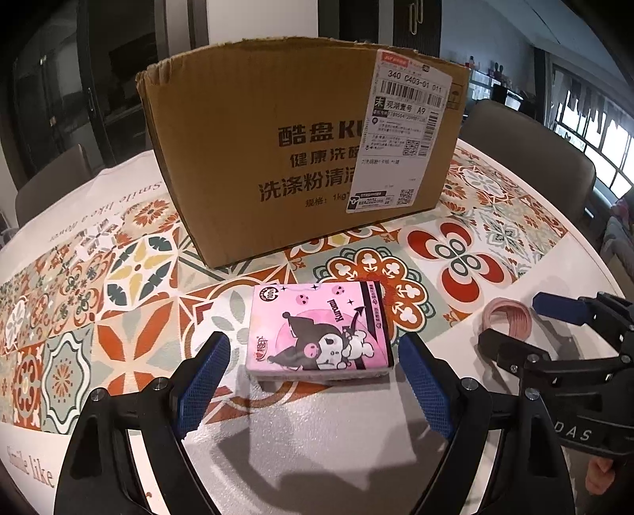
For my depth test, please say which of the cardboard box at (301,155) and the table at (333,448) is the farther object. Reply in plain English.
Farther: the cardboard box
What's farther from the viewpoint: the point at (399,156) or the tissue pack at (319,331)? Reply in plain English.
The point at (399,156).
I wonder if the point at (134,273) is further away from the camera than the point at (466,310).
yes
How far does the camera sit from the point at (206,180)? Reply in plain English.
Looks like 125 millimetres.
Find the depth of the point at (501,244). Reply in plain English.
Approximately 200 millimetres.
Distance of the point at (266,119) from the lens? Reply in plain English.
Roughly 112 millimetres.
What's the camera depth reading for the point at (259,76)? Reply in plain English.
Depth: 92 millimetres.
